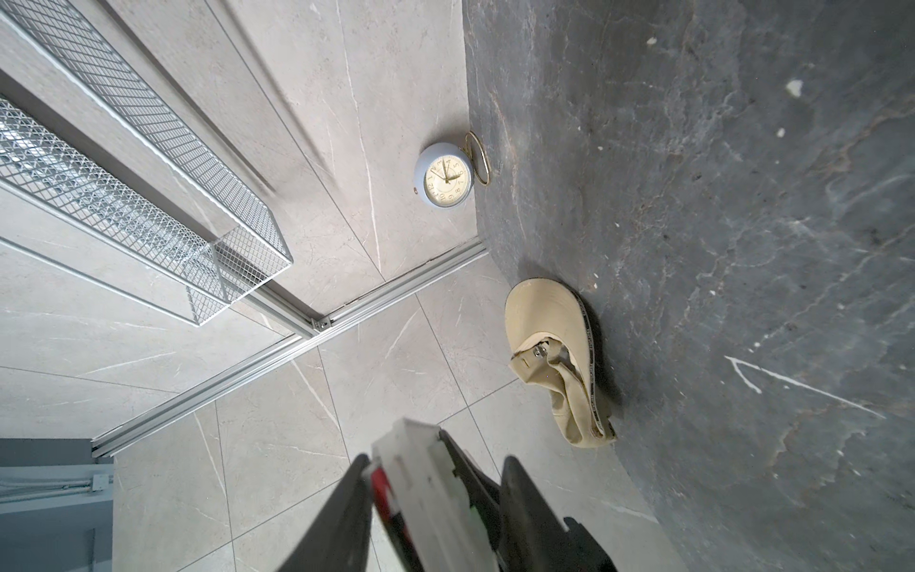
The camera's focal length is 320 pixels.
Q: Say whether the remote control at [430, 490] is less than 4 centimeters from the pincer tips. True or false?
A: True
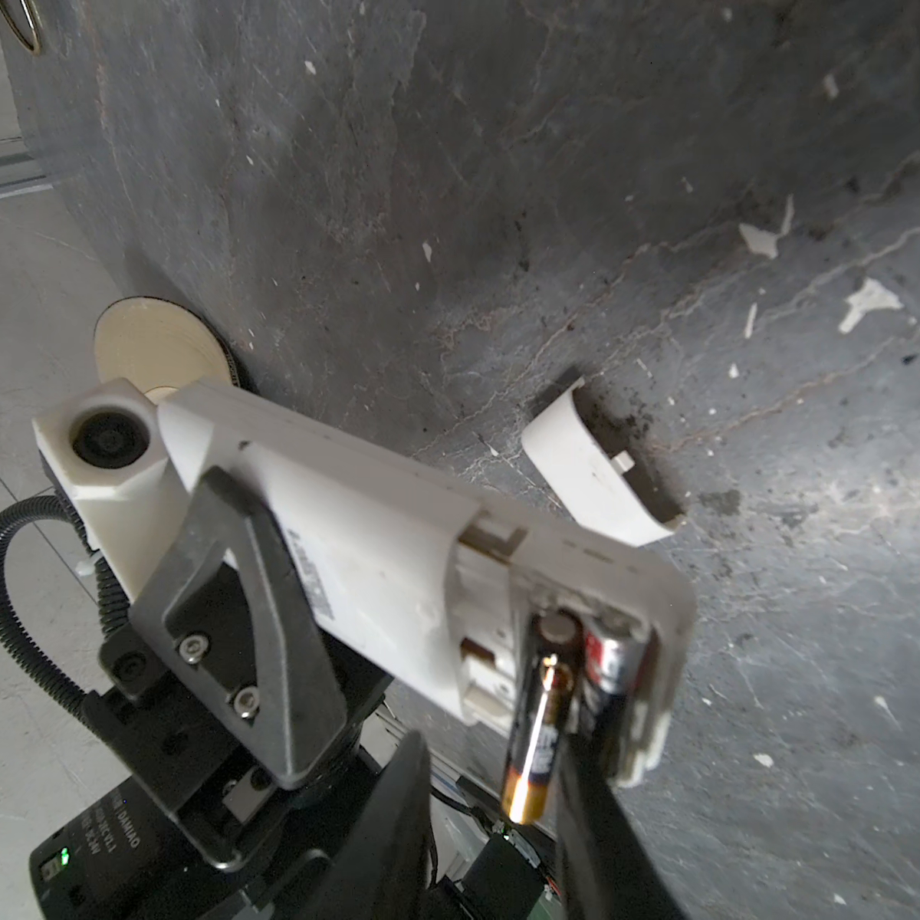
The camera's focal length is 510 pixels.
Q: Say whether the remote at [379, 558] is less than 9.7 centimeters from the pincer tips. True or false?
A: True
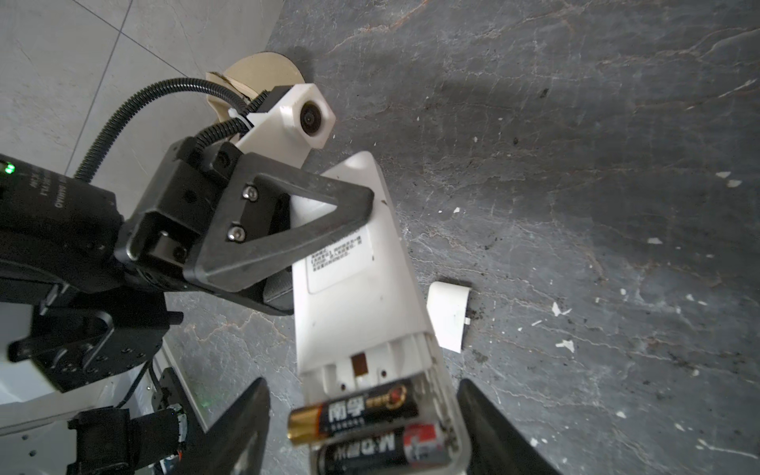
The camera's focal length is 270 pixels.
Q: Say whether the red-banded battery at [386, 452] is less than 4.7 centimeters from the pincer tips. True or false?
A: True
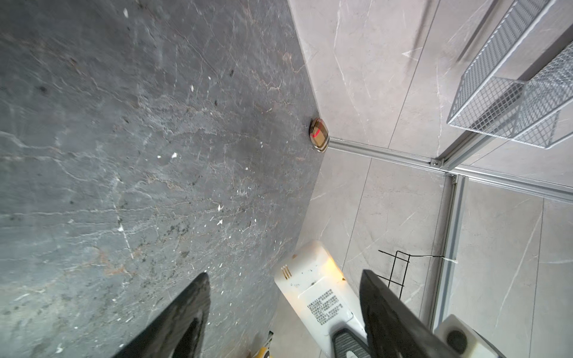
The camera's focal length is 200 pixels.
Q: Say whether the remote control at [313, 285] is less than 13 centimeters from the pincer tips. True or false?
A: True
